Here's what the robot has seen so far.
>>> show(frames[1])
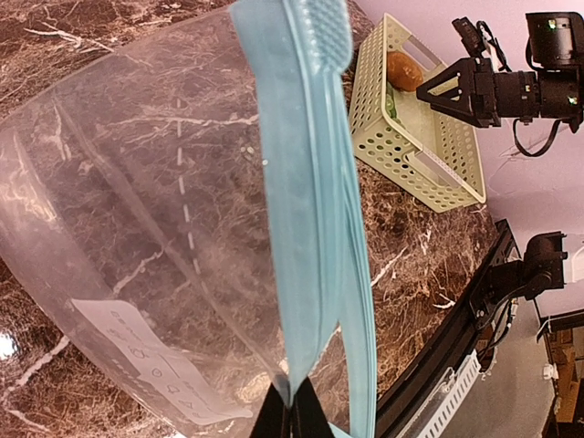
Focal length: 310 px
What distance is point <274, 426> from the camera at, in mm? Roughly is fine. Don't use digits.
Sixty-three millimetres

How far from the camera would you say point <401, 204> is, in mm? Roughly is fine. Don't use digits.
Three hundred ninety-seven millimetres

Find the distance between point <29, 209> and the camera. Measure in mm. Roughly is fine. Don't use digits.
One hundred ninety-one millimetres

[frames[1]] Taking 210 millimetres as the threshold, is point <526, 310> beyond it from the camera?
Yes

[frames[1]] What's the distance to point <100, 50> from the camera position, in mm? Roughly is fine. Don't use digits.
Two hundred fifty-eight millimetres

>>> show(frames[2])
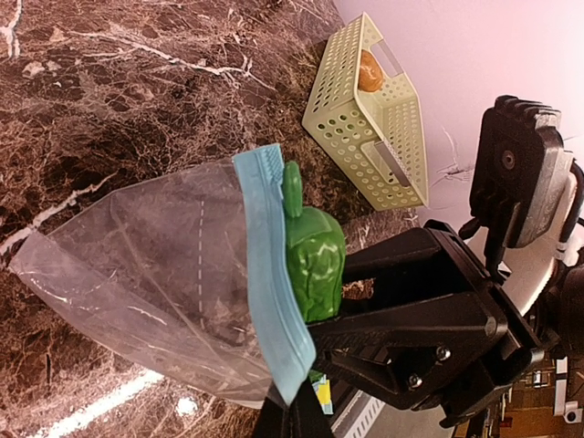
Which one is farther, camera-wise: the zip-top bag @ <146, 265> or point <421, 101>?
Point <421, 101>

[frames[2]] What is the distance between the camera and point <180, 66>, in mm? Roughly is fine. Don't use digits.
Two hundred forty-three millimetres

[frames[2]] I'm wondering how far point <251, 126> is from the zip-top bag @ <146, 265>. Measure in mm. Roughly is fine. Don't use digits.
One hundred sixty-six millimetres

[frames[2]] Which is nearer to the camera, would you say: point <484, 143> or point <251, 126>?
Point <484, 143>

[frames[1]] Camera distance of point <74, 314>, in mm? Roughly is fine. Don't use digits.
One hundred eighty-six millimetres

